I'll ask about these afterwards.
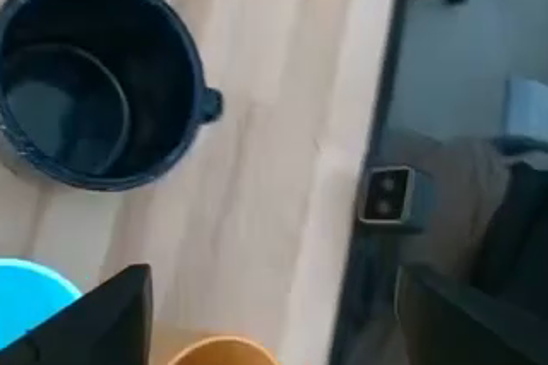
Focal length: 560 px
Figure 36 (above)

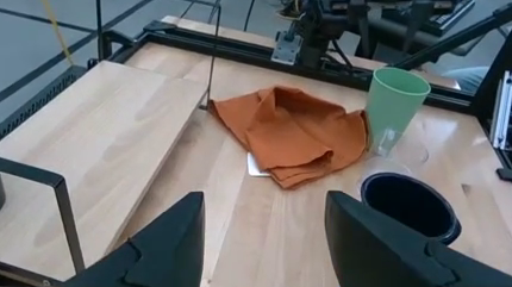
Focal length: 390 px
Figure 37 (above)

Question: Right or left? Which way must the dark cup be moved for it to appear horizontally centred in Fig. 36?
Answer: right

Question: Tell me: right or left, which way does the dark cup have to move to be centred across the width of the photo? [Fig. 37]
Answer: left

